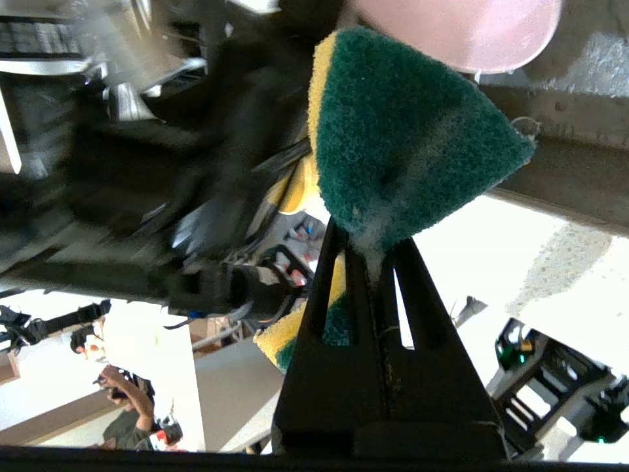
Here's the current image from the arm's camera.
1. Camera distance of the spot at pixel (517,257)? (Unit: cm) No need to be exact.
It's 34 centimetres away.
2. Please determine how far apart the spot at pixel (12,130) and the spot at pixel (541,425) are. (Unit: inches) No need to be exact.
About 57 inches, straight-line.
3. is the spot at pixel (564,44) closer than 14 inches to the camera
no
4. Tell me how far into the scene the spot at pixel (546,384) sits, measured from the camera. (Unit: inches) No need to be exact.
About 37 inches from the camera.
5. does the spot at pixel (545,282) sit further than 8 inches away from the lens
yes
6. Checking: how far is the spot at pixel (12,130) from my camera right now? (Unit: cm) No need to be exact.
Maybe 110 centimetres.
